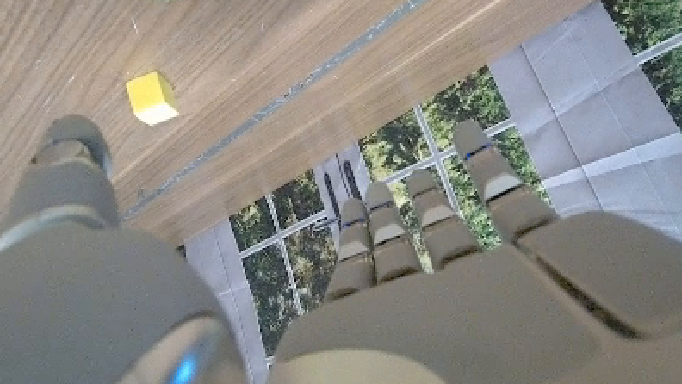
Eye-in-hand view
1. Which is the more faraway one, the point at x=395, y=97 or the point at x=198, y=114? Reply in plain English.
My answer is the point at x=395, y=97.
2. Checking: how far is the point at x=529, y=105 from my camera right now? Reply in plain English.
0.532 meters from the camera.
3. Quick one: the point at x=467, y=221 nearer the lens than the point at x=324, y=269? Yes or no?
Yes.
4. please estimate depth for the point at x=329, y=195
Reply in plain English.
Looks like 0.678 meters.
